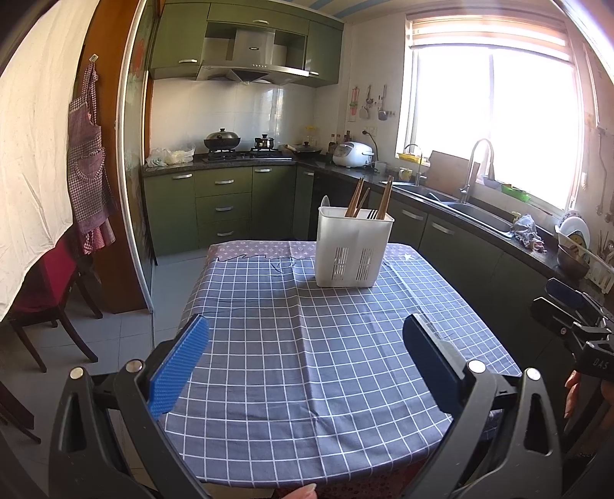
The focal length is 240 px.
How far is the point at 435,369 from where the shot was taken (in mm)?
72

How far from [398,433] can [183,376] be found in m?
0.274

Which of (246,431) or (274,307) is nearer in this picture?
(246,431)

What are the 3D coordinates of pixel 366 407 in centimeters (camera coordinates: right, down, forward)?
(8.0, 20.1, 25.0)

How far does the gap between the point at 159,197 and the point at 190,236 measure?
0.419 metres

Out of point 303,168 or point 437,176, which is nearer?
point 437,176

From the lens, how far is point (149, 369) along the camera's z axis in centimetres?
6.4

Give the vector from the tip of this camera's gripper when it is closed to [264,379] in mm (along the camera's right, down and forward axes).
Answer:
(-55, 138, 152)

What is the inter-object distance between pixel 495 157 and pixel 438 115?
56.1 centimetres

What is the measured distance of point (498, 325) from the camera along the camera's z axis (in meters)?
0.692

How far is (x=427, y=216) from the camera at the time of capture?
0.973m

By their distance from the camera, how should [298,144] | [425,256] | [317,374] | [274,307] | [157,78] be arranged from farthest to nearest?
[298,144], [157,78], [425,256], [274,307], [317,374]

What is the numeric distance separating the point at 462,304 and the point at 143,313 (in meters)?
1.612

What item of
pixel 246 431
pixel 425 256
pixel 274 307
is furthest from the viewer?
pixel 425 256

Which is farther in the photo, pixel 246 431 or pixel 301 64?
pixel 301 64

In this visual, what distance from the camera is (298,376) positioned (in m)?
0.293

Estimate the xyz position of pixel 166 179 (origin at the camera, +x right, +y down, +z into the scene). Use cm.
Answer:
(-100.4, -52.1, 144.7)

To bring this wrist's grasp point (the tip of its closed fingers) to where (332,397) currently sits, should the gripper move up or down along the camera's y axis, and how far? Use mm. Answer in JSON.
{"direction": "down", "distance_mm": 156}

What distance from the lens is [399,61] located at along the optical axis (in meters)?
1.329

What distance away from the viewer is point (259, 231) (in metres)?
2.071

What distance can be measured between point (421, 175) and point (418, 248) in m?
0.689

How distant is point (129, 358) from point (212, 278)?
0.988 m

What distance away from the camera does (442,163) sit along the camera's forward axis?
1.311 metres

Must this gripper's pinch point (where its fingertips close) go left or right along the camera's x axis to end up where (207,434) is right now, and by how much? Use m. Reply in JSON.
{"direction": "left", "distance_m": 0.113}

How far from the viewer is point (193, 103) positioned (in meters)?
1.667

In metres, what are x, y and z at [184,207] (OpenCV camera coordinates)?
(-0.918, -0.334, 1.618)

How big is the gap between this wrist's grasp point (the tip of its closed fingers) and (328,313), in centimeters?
29.9
